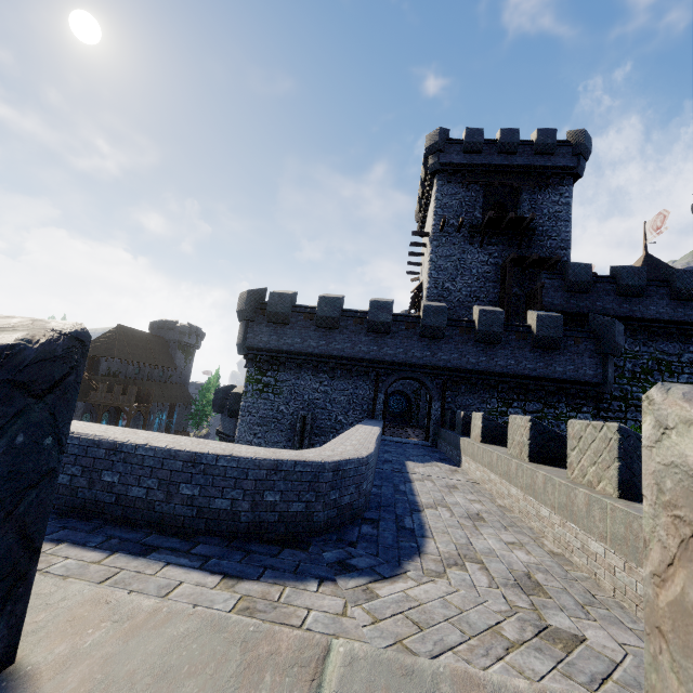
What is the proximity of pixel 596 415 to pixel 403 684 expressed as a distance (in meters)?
25.0

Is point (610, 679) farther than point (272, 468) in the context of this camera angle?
No

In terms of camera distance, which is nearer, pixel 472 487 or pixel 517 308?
pixel 472 487

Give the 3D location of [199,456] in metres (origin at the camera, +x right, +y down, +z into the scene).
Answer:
(-1.92, 1.44, 4.53)

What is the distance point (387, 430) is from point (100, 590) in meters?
26.4

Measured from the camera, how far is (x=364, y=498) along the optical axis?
234 inches

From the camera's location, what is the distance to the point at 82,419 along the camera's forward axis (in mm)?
43156

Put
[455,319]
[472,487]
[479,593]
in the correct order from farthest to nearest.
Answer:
1. [455,319]
2. [472,487]
3. [479,593]

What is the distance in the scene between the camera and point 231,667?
41.8 inches

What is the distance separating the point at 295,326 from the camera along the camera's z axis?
2062 centimetres

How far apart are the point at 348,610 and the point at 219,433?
2587 centimetres

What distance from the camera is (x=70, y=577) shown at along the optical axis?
3.16 meters

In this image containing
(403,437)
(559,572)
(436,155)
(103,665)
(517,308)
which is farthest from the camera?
(436,155)

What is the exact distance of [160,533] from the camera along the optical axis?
428 cm

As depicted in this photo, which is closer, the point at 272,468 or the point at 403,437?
the point at 272,468

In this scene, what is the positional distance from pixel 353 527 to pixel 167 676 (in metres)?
4.70

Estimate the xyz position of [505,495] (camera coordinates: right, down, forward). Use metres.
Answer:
(3.63, 3.40, 7.92)

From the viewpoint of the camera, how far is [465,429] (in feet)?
47.1

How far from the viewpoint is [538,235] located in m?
24.9

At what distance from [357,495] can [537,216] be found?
87.6ft

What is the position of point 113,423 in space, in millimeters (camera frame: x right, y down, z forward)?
(-32094, 10648, 47656)

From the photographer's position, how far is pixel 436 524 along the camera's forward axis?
5883 mm

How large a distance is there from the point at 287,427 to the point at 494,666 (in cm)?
1820
